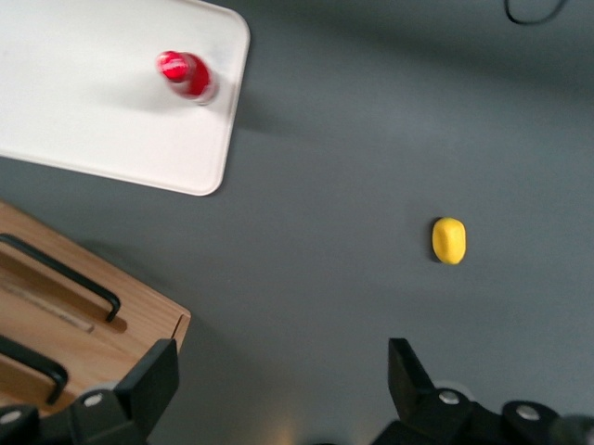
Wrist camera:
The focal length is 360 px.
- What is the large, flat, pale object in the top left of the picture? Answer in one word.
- Tray
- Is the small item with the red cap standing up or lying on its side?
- Standing upright
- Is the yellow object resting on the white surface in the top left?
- No, it isn't
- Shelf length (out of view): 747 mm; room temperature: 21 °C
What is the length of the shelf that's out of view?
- 747 mm
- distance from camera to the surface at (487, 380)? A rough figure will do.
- 730 millimeters
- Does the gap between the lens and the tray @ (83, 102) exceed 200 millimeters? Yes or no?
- Yes
